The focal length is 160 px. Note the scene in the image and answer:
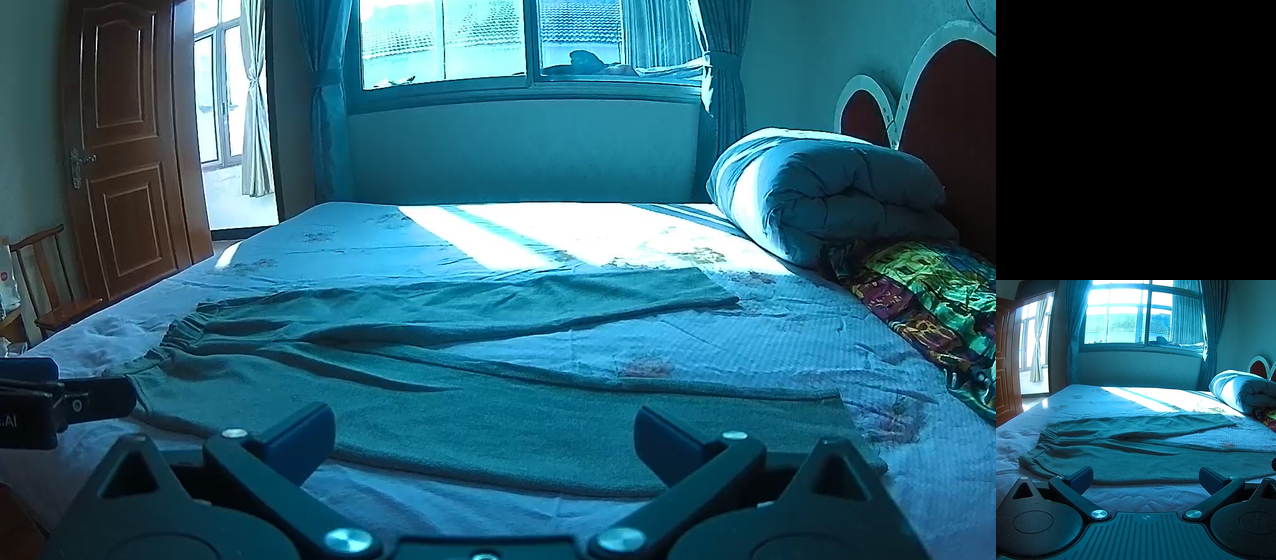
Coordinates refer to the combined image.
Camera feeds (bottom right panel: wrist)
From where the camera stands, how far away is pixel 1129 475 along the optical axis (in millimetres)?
359

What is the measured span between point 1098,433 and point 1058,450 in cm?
15.9

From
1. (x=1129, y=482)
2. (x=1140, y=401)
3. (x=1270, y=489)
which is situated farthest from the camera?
(x=1140, y=401)

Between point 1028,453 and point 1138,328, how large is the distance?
203.8 cm

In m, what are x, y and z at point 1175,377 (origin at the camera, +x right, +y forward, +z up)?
(0.492, 1.938, 0.536)

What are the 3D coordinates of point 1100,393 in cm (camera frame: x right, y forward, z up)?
(-28.0, 125.1, 21.2)

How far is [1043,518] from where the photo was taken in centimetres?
5.1

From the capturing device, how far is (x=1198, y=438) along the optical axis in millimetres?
573

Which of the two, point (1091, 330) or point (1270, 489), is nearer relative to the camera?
point (1270, 489)

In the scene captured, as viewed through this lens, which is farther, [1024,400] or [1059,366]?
[1024,400]

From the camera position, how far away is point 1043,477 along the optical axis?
0.341m

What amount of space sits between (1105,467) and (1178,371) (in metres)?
1.804

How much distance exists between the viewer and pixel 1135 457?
44.2 centimetres

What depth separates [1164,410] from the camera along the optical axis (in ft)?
2.867

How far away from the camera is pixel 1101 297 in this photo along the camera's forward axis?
170.5cm

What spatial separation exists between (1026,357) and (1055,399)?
3.432 m

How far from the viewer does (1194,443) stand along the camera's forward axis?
53.8cm
